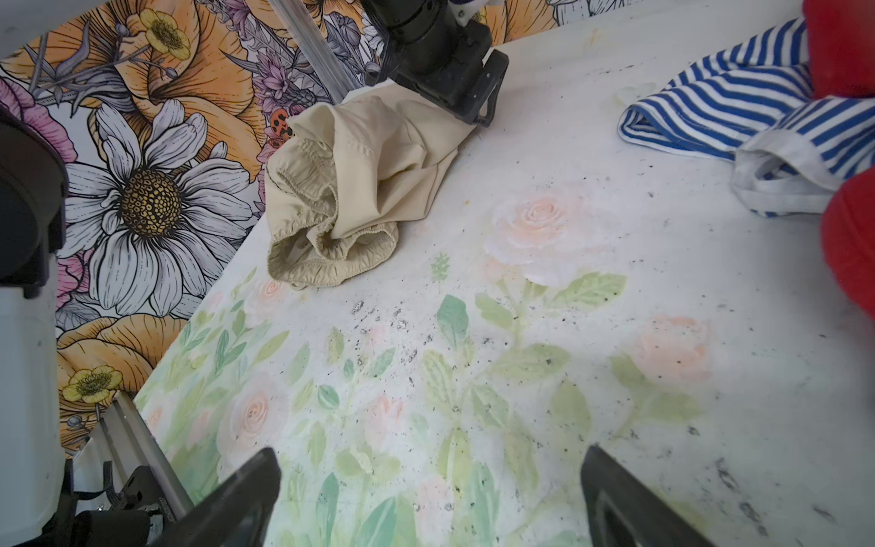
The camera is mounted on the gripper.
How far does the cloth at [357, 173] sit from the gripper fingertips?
approximately 0.265 meters

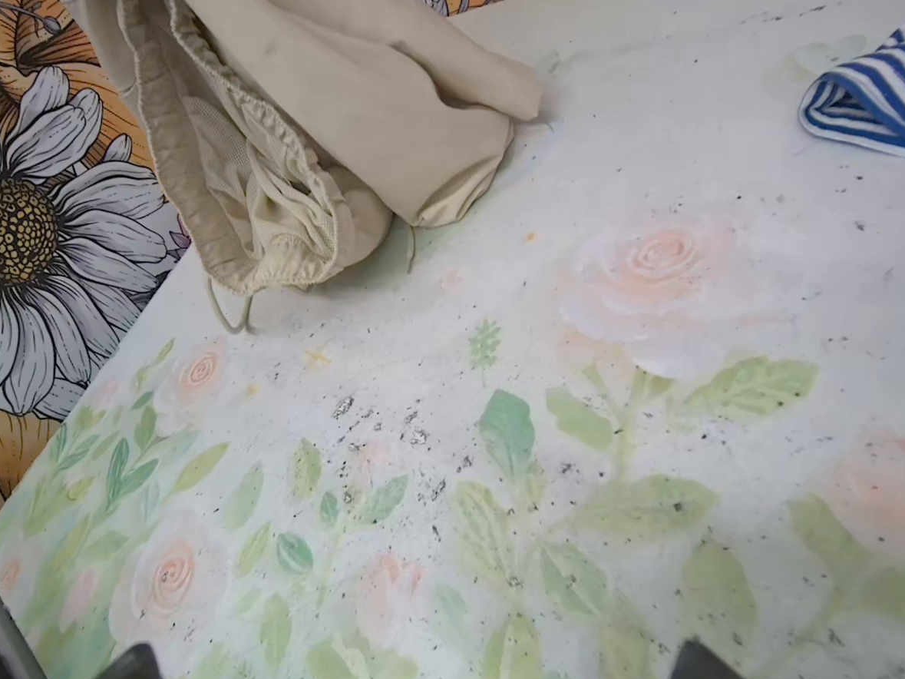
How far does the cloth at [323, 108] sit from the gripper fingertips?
approximately 0.312 meters

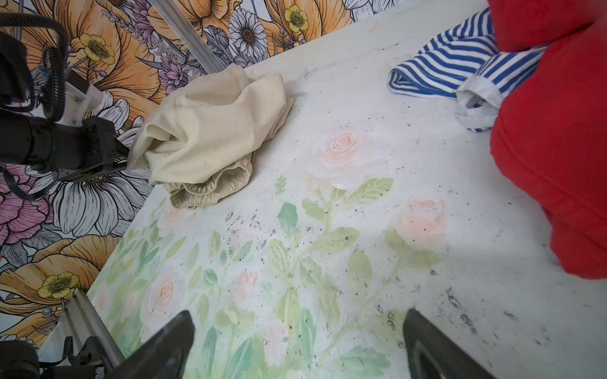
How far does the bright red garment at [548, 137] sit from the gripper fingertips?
approximately 0.164 meters

